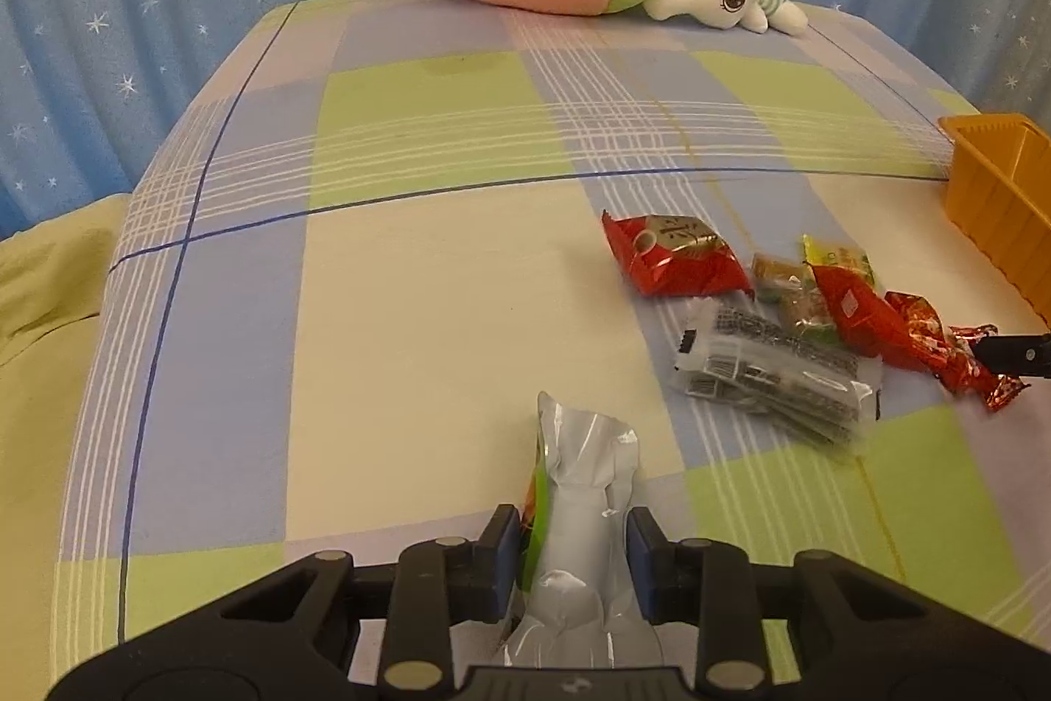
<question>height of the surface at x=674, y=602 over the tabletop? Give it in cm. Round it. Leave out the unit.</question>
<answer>8</answer>
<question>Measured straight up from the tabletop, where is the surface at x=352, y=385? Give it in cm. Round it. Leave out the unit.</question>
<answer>0</answer>
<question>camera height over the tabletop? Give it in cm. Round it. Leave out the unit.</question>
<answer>18</answer>
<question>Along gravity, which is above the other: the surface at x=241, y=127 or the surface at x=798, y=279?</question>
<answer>surface at x=798, y=279</answer>
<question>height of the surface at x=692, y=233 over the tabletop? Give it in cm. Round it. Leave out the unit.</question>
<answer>3</answer>
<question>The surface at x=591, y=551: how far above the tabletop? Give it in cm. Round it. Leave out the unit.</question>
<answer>4</answer>
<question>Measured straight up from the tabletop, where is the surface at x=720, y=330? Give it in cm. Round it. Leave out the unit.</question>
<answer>2</answer>
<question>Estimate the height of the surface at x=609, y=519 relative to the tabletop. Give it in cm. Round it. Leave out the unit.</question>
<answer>4</answer>
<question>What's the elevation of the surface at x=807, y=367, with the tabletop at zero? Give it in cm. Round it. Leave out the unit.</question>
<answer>2</answer>
